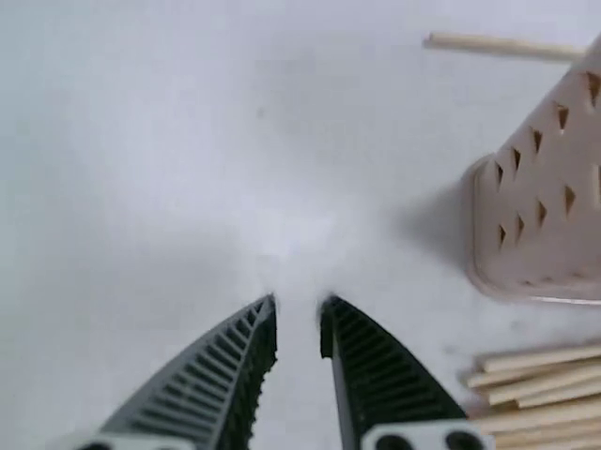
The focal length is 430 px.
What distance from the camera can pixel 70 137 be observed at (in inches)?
8.52

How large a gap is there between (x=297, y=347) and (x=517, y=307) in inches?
4.13

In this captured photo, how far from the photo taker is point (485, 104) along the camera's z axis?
0.700 feet

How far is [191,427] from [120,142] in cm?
16.9

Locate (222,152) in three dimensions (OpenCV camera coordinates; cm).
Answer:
(-3.5, -3.4, 21.4)

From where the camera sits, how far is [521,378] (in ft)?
0.630

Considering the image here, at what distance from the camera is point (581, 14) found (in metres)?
0.216

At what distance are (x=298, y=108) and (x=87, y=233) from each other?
0.395 feet

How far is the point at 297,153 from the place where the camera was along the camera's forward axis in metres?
0.214

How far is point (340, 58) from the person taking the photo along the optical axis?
0.718ft

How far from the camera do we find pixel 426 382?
0.307 feet

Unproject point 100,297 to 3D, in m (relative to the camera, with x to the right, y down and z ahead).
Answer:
(-0.091, 0.037, 0.204)

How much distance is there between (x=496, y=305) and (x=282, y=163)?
0.122 m

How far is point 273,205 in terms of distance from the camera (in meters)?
0.210

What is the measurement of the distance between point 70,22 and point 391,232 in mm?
196

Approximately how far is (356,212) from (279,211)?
38 mm

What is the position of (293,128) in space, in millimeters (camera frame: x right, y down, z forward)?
(1, -46, 215)

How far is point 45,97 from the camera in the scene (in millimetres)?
219
